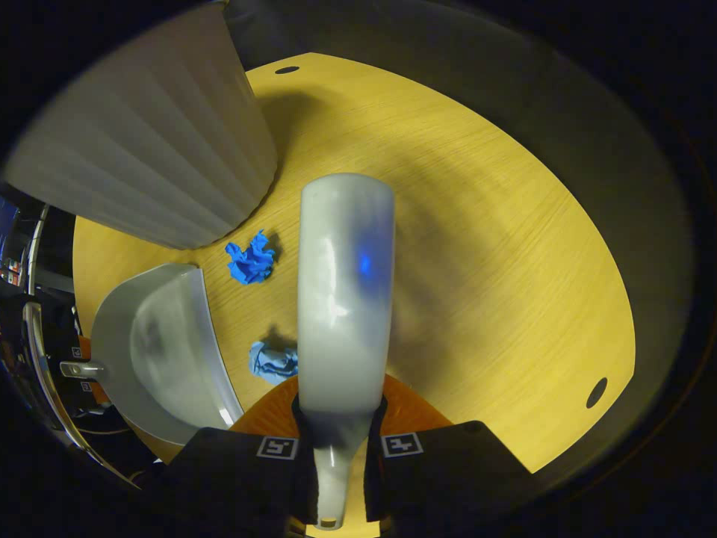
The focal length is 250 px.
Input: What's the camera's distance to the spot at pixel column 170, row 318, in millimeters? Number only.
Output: 194
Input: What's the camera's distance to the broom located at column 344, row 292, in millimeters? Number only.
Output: 86
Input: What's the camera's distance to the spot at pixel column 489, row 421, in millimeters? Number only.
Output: 157
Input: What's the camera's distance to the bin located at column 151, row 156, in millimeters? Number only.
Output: 82
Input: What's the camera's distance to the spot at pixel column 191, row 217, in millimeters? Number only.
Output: 155
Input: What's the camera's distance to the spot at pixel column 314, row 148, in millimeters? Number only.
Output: 232
